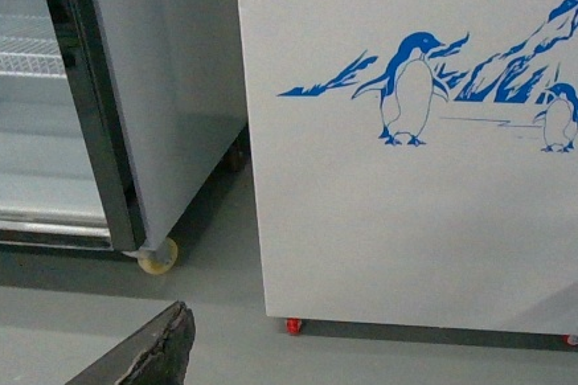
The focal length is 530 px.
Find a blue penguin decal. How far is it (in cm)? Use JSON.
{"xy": [562, 114], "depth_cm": 56.0}
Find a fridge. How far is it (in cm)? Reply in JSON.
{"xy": [486, 70], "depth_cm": 54.8}
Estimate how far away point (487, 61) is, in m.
0.543
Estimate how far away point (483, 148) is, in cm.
58.9
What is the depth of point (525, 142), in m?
0.579
